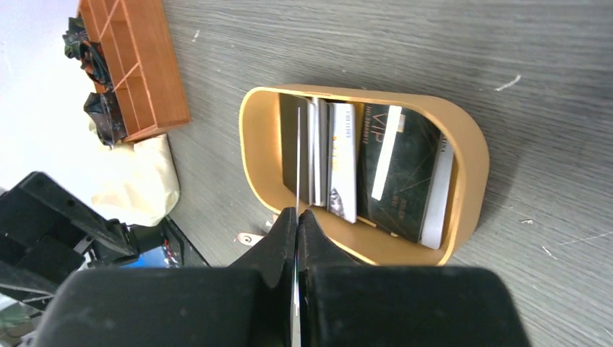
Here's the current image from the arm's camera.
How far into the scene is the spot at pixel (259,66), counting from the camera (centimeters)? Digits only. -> 29.8
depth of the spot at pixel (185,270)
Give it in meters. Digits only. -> 0.034
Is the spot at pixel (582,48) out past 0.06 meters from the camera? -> Yes
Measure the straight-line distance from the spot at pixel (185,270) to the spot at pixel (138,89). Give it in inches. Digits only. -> 20.7
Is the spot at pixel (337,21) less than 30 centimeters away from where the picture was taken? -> Yes
